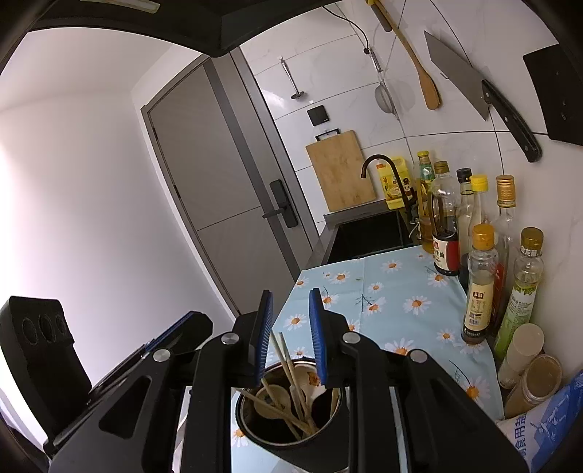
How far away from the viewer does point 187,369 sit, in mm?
64

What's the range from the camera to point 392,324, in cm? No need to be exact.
39

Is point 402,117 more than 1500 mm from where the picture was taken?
No

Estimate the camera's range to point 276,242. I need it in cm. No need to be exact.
137

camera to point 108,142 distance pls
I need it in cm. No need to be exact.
104

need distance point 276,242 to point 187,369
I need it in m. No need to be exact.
1.31

